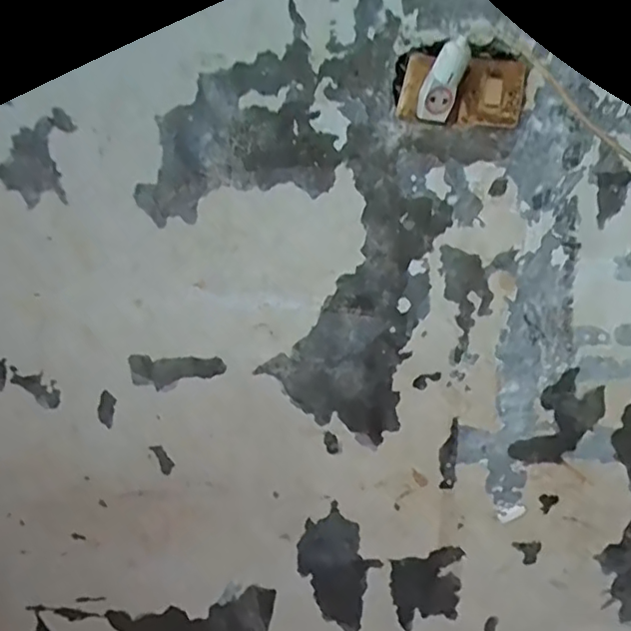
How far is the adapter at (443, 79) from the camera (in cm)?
74.1
